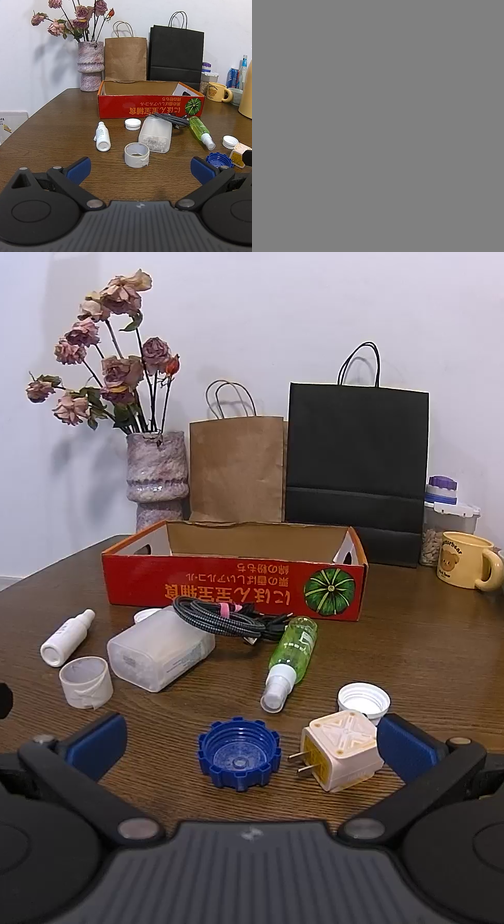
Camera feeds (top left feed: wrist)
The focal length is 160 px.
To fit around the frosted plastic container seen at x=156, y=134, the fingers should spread 62 mm.
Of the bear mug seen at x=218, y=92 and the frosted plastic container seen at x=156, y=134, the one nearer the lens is the frosted plastic container.
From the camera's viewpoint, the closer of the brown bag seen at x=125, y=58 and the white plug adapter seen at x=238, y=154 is the white plug adapter.
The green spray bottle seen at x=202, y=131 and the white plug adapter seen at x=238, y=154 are 107 mm apart.
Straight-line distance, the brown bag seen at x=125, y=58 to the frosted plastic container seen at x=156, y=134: 527 mm.
